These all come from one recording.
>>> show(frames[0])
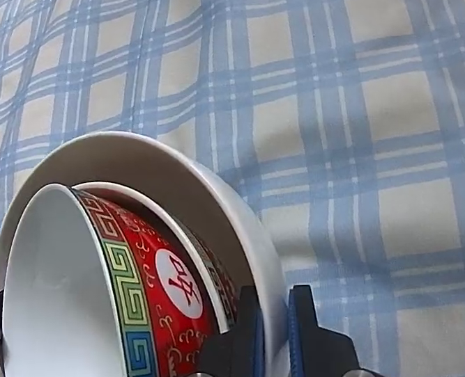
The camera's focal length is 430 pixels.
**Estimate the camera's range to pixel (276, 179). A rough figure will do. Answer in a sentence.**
The depth is 18 cm.

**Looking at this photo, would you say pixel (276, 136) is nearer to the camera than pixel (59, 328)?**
No

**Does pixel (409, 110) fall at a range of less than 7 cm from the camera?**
No

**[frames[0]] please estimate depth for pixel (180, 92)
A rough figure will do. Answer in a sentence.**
Pixel (180, 92) sits about 22 cm away.

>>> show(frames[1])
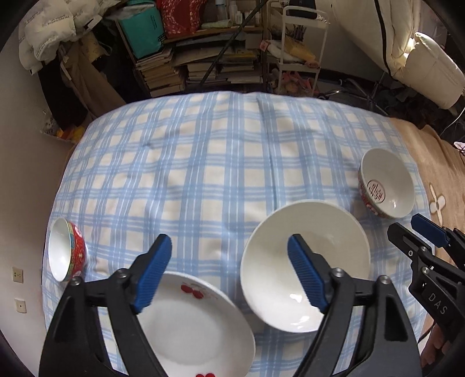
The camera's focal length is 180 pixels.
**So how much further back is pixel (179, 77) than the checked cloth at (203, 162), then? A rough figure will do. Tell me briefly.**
Something like 53 cm.

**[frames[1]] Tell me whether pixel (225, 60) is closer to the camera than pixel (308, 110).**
No

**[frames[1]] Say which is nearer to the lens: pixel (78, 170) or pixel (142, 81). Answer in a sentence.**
Pretty sure it's pixel (78, 170).

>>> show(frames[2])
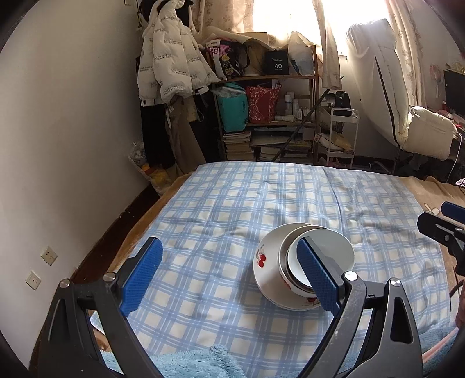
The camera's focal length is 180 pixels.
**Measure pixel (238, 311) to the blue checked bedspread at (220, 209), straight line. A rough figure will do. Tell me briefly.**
About 28 cm apart.

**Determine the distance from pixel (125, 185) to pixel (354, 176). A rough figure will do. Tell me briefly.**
approx 133 cm

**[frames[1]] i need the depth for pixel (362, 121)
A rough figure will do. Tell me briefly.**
Looks like 29 cm.

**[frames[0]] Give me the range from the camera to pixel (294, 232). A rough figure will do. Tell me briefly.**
17 cm.

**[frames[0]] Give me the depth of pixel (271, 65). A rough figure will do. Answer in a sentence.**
That's 20 cm.

